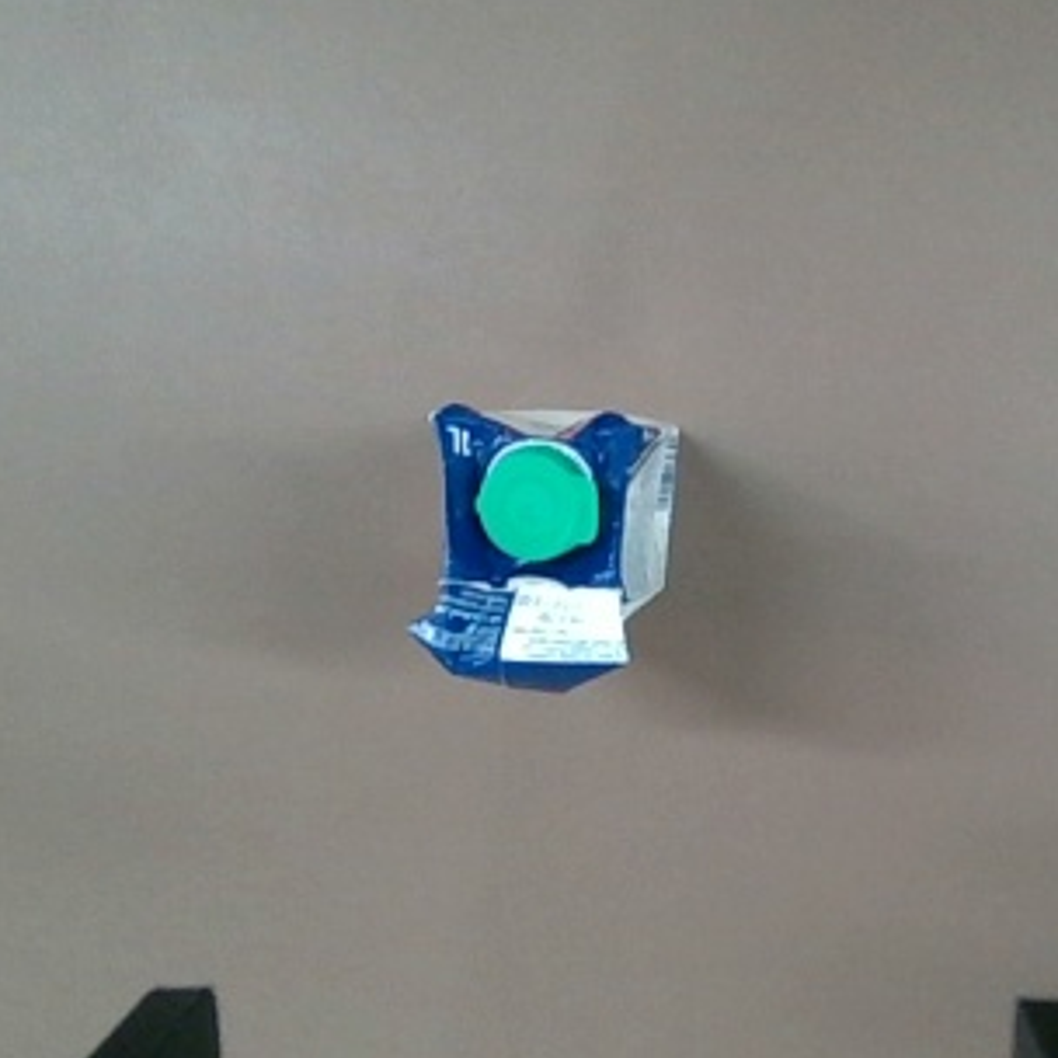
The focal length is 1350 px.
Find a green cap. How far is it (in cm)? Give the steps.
Pixel: (537, 499)
Opposite edges: (478, 501), (600, 501)
Apparent size = 600 - 478 = 122 px
Actual size ≈ 3.5 cm
Depth = focal length · actual size / apparent size = 1350 · 3.5 / 122 = 38.7 cm
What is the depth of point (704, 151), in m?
0.559
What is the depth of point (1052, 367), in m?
0.565
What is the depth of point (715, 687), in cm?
57.9
